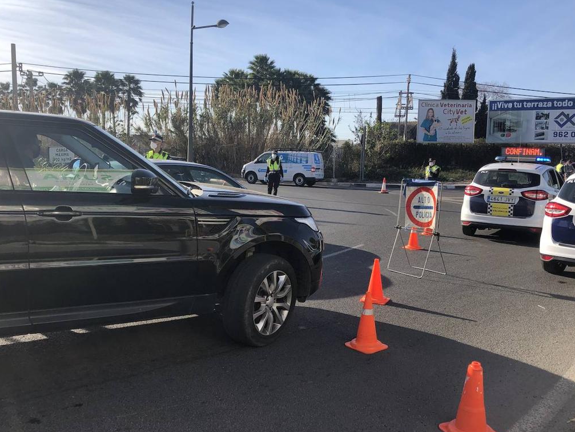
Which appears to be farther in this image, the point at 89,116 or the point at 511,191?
the point at 89,116

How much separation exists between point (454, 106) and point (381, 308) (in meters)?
35.7

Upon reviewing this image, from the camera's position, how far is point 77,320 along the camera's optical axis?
11.8 ft

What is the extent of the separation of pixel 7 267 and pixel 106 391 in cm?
112

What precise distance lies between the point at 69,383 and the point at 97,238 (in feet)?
3.65

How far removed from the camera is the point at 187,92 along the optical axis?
112 feet

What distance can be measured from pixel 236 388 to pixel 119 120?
32179 mm

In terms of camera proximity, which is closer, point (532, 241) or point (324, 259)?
point (324, 259)

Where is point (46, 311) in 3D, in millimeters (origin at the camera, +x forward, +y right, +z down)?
(3498, -1678, 662)

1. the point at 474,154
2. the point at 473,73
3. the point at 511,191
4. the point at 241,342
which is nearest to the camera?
the point at 241,342

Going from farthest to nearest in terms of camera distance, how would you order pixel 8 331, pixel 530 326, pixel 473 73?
pixel 473 73, pixel 530 326, pixel 8 331

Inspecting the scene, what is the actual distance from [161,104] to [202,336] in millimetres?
31402

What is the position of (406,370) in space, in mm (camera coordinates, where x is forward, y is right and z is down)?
(4083, 988, 1283)

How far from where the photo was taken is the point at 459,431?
3.15 metres

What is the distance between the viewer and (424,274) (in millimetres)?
7420

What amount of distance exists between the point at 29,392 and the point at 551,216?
6756mm

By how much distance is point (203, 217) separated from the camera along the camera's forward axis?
4052mm

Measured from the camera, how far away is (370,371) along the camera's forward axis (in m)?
4.06

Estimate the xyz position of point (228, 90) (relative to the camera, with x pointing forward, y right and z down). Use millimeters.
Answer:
(34621, -4162, -8852)

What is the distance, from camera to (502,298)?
6.23m

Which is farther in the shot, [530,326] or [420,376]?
[530,326]

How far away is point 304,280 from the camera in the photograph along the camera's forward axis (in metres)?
4.84

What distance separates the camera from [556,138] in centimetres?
3707
